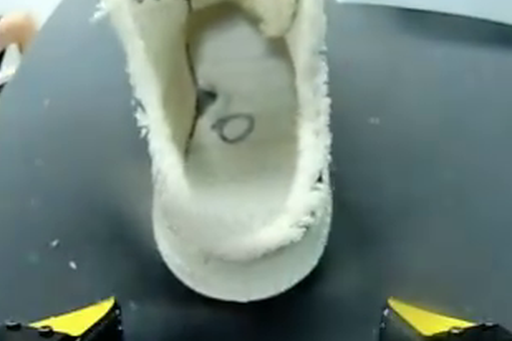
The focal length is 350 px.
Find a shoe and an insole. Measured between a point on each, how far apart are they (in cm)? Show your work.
Shoe: at (189, 7), depth ≈ 19.7 cm
Insole: at (244, 136), depth ≈ 18.4 cm
Gap across the image ≈ 9.2 cm
Depth gap = 19.7 − 18.4 = 1.3 cm
Straight-line distance = √(gap across the image² + depth gap²) = √(9.2² + 1.3²) = 9.3 cm
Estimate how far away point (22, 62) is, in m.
0.287
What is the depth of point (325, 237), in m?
0.150
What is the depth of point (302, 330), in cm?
13.0
